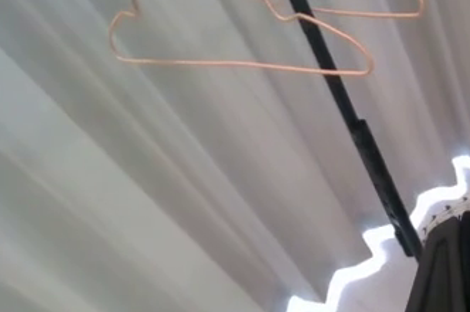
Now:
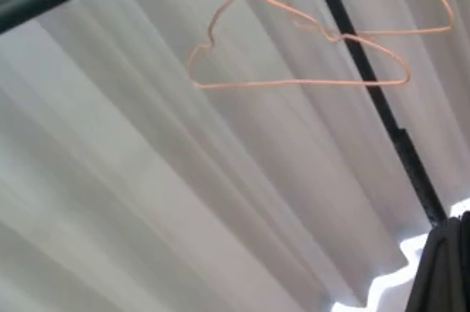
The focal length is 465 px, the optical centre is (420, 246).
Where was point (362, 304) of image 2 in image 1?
[322, 299]
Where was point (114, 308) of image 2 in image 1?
[36, 308]
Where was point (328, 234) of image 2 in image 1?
[285, 225]
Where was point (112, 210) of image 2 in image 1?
[31, 198]
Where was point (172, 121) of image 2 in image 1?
[103, 98]
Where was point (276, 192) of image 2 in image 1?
[226, 179]
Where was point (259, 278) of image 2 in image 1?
[207, 273]
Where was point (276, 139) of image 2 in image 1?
[226, 122]
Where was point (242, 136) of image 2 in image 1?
[186, 118]
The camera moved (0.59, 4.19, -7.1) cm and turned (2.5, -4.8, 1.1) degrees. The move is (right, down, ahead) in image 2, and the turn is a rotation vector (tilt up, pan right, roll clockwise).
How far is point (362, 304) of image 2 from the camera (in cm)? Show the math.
Match in image 1: (322, 299)
Lens distortion: small
Corrected for the turn = (322, 299) rotated by (-2.5, 4.8, -1.1) degrees = (363, 320)
Shift in y = 320 - 304 = 16 px
Pixels from centre = 320 - 246 = 74 px
Depth = (focal length * move down - pixels from centre * move ahead) / shift = (465 * 4.19 - 74 * (-7.1)) / 16 = (1948.35 - (-525.4)) / 16 = 2473.75 / 16 = 154.6 cm
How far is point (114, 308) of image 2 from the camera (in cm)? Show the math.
Match in image 1: (36, 308)
Lens distortion: small
Corrected for the turn = (36, 308) rotated by (-2.5, 4.8, -1.1) degrees = (96, 331)
Shift in y = 331 - 308 = 23 px
Pixels from centre = 331 - 246 = 85 px
Depth = (focal length * move down - pixels from centre * move ahead) / shift = (465 * 4.19 - 85 * (-7.1)) / 23 = (1948.35 - (-603.5)) / 23 = 2551.85 / 23 = 111.0 cm
